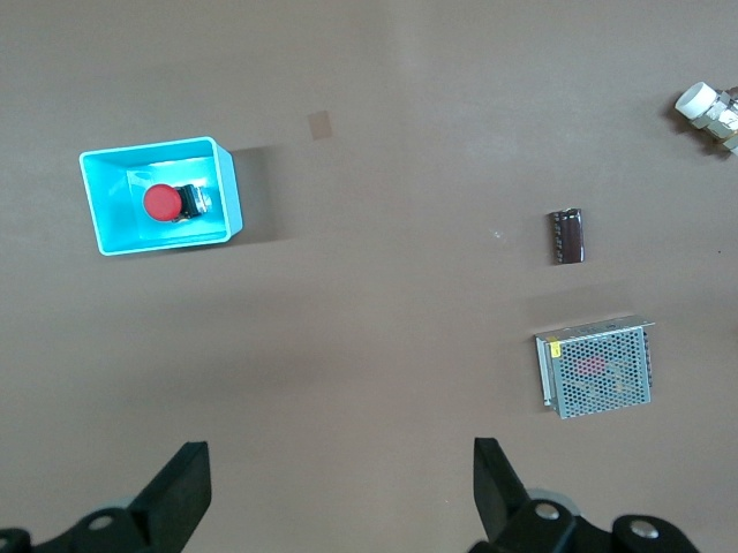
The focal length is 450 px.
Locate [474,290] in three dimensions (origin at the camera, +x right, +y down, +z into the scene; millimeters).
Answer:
(125, 12, 551)

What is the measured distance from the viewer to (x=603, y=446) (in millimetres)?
586

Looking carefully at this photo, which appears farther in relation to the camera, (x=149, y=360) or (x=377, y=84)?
(x=149, y=360)

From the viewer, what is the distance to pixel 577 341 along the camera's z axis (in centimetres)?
52.1

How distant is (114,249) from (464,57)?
0.446m

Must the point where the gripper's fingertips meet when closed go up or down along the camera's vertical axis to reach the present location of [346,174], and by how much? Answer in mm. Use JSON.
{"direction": "up", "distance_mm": 189}

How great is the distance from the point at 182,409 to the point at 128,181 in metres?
0.295

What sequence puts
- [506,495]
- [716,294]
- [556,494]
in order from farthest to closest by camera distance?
1. [556,494]
2. [716,294]
3. [506,495]

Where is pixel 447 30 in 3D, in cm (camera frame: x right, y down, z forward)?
(8.5, -28.2, 49.8)

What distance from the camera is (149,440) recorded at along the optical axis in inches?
23.27

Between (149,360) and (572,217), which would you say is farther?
(149,360)

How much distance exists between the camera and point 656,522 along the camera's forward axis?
0.095 meters

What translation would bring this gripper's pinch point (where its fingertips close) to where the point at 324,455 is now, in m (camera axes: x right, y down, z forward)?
(-0.053, 0.169, 0.428)

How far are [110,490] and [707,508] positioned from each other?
81.1 cm

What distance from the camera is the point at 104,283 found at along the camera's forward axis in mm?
554

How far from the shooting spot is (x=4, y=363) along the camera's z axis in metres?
0.574

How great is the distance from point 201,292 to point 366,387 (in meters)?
0.240

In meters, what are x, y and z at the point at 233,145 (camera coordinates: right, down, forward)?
(-0.164, -0.160, 0.524)

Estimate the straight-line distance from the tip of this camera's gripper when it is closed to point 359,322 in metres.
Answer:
0.395

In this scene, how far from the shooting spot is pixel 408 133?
518 millimetres

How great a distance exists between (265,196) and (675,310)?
0.523 metres

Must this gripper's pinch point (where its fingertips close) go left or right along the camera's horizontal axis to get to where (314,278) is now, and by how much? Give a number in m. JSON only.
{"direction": "left", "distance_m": 0.061}

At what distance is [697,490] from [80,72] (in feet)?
3.072

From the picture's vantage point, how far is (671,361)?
56.4cm

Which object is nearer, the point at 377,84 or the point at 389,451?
the point at 377,84

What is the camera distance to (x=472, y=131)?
0.517m

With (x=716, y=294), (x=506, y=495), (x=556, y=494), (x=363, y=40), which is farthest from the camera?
(x=556, y=494)
